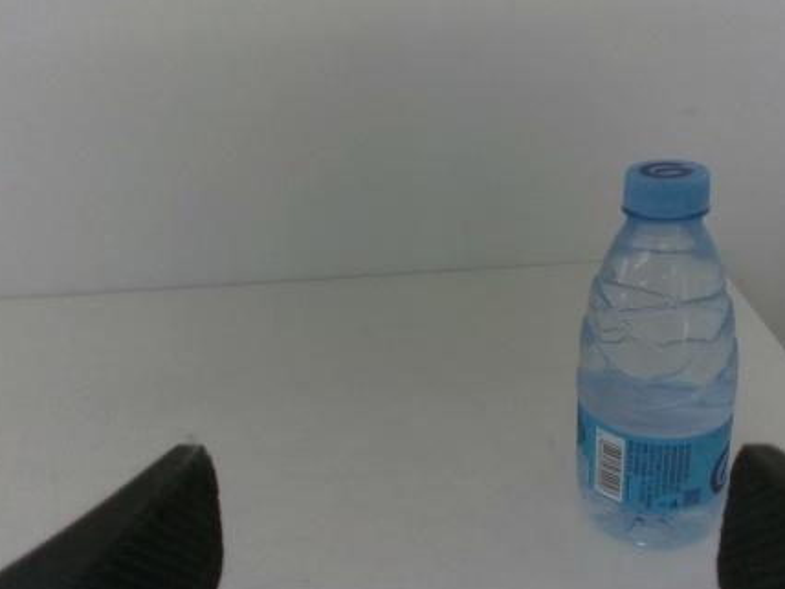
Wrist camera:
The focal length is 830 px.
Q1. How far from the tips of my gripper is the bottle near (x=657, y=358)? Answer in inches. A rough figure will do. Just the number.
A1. 9

